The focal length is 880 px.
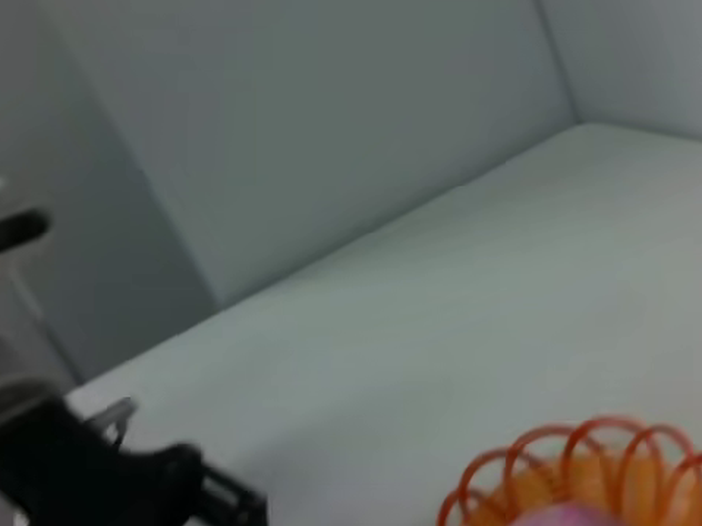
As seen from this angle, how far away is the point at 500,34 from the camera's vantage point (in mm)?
824

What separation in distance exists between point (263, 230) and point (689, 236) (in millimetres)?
376

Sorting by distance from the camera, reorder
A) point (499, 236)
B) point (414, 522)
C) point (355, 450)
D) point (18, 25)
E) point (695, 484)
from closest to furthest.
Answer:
1. point (695, 484)
2. point (414, 522)
3. point (355, 450)
4. point (499, 236)
5. point (18, 25)

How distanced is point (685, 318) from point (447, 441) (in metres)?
0.152

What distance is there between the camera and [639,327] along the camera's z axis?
20.49 inches

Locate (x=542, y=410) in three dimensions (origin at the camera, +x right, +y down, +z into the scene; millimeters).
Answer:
(104, 80, 486)

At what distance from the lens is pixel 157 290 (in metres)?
1.154

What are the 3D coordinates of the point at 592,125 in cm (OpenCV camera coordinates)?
(22.7, -13.0, 84.4)

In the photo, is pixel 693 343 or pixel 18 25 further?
pixel 18 25

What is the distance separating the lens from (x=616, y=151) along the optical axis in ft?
2.526

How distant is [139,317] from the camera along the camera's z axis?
1.164 metres

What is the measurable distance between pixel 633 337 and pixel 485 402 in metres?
0.092

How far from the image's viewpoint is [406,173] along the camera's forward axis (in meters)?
0.839

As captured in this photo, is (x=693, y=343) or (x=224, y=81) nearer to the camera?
(x=693, y=343)

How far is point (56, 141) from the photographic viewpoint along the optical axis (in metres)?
1.061

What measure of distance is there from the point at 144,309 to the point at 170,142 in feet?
1.458

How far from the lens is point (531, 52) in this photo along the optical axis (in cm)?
83.9

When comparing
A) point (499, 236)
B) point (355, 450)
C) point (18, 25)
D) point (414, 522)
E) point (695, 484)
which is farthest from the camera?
point (18, 25)

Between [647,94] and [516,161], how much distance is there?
14.0cm

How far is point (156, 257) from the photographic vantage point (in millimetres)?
1137

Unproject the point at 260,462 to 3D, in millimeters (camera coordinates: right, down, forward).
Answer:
(-57, 124, 553)

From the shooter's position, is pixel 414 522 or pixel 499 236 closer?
pixel 414 522

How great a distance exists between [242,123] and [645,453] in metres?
0.492
